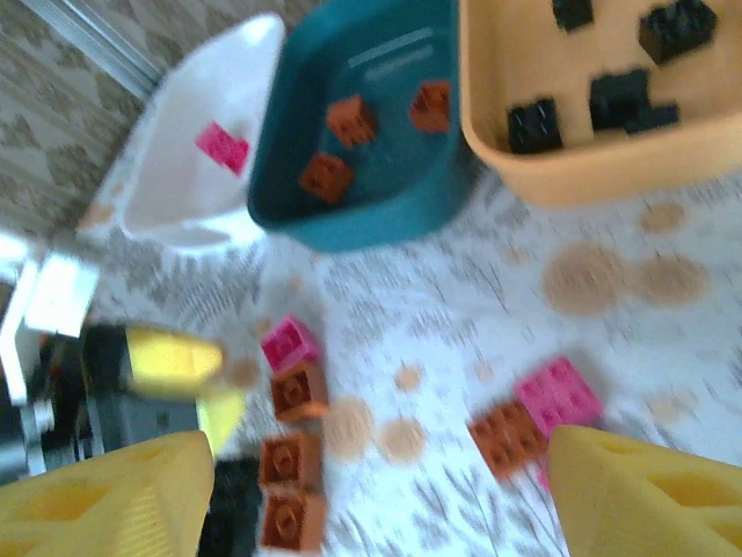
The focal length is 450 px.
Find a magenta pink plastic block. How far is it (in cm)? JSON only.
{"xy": [554, 393], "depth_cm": 22.5}
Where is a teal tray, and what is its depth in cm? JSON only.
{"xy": [375, 49], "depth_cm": 43.0}
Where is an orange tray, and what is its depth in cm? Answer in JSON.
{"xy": [518, 58], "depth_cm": 34.9}
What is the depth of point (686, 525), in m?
0.06
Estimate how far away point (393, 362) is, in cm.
29.8
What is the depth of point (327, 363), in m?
0.32
